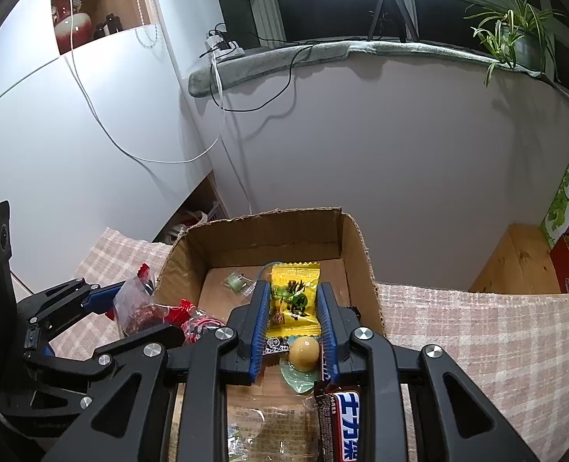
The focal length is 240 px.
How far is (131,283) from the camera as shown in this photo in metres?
0.138

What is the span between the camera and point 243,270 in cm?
25.2

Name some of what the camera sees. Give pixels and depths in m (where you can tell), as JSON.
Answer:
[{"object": "pink checked cloth", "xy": [481, 332], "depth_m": 0.145}, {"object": "clear cracker pack", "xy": [270, 439]}, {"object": "yellow snack packet", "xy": [293, 301], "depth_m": 0.121}, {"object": "small green candy", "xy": [236, 282], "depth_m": 0.226}, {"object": "box floor", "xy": [220, 293], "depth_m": 0.236}, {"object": "round yellow candy", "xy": [305, 355], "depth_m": 0.163}]

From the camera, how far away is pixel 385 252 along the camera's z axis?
2.419 ft

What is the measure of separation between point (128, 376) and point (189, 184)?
67.7 cm

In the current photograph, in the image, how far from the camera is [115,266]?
31.3 cm

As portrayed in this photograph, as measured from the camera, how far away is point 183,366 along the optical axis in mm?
66

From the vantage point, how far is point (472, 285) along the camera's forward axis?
27.51 inches

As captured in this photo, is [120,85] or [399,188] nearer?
[120,85]

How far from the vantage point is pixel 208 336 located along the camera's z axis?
0.253 ft

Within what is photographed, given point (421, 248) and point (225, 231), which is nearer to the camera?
point (225, 231)

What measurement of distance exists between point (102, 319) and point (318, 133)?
0.577 meters

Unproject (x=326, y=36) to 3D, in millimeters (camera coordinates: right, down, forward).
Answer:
(210, -1013, 908)

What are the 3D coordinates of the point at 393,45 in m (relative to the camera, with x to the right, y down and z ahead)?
(0.214, -0.368, 0.323)

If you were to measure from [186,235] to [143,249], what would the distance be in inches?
6.02

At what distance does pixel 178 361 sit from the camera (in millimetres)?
68

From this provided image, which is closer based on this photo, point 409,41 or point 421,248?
point 409,41

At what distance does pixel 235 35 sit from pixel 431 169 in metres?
0.977
